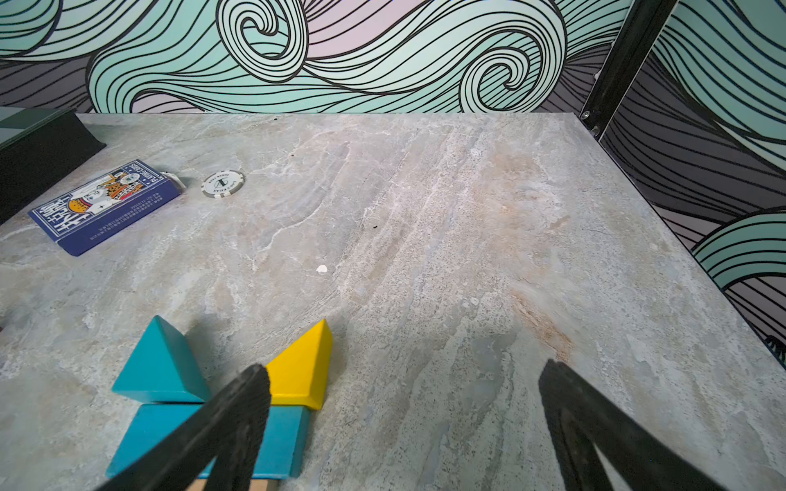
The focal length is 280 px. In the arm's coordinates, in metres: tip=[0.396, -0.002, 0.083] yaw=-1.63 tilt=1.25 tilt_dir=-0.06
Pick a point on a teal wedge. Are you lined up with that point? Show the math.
Teal wedge: pixel (162, 365)
Where the gripper would land if it went straight down: (399, 447)
Error right in the image: about -0.127 m
Error up in the image: about 0.028 m
Image right, in the arm's axes = (cos(yaw), sin(yaw)) = (cos(-1.63), sin(-1.63)) = (-0.059, -0.998)
Image up, in the arm's axes = (-sin(yaw), cos(yaw)) = (0.998, -0.059)
Move = error right * image right + error up * image up = -0.127 * (-0.059, -0.998) + 0.028 * (0.998, -0.059) = (0.035, 0.125) m
Target = tip + move = (0.396, -0.002) + (0.035, 0.125) = (0.431, 0.123) m
Distance to move = sqrt(0.035^2 + 0.125^2) = 0.130 m
Lined up (within 0.02 m)? 0.130 >= 0.02, so no
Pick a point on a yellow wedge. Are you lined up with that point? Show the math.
Yellow wedge: pixel (303, 374)
Where the gripper would land if it went straight down: (399, 447)
Error right in the image: about -0.053 m
Error up in the image: about 0.026 m
Image right, in the arm's axes = (cos(yaw), sin(yaw)) = (cos(-1.63), sin(-1.63)) = (-0.059, -0.998)
Image up, in the arm's axes = (-sin(yaw), cos(yaw)) = (0.998, -0.059)
Move = error right * image right + error up * image up = -0.053 * (-0.059, -0.998) + 0.026 * (0.998, -0.059) = (0.029, 0.051) m
Target = tip + move = (0.396, -0.002) + (0.029, 0.051) = (0.425, 0.049) m
Distance to move = sqrt(0.029^2 + 0.051^2) = 0.059 m
Lined up (within 0.02 m)? 0.059 >= 0.02, so no
